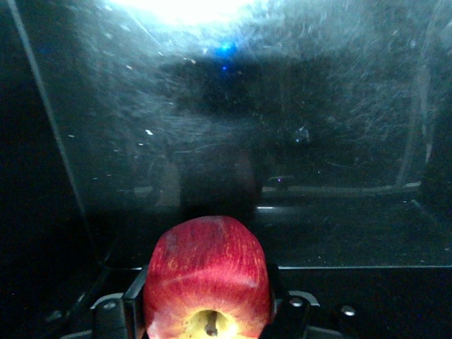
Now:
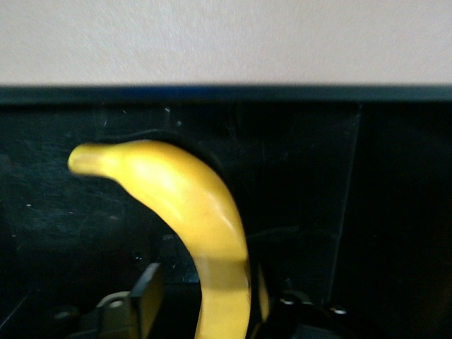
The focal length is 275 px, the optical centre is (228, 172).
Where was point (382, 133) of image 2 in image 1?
out of view
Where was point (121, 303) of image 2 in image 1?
on the gripper
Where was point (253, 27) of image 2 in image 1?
out of view
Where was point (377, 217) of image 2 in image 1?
out of view
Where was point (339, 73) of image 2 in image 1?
out of view
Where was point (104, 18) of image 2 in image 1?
out of view
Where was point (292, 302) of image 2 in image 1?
on the gripper
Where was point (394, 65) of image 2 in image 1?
out of view
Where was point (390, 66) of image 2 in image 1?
out of view
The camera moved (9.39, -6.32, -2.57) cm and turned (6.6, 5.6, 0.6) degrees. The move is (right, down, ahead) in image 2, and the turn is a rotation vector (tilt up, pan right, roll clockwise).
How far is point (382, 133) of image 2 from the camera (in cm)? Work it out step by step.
Same point in image 1: out of view, so can't triangulate
Depth ≈ 15.3 cm
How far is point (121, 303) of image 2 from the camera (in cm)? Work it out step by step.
Same point in image 1: it moves with the camera, so can't triangulate
Depth ≈ 11.3 cm
